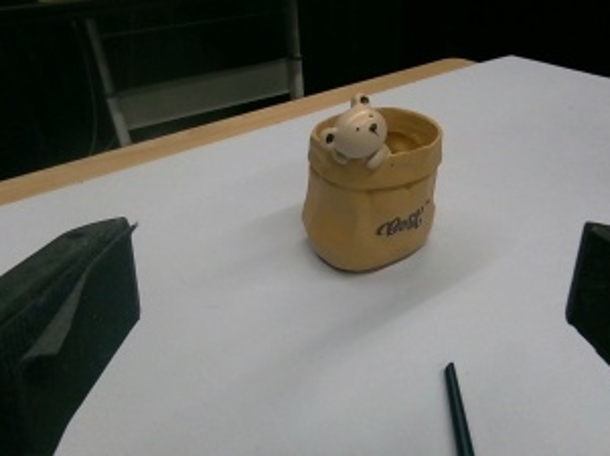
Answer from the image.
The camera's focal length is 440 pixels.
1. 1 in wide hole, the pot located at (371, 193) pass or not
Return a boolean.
False
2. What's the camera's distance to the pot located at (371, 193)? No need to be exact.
9 in
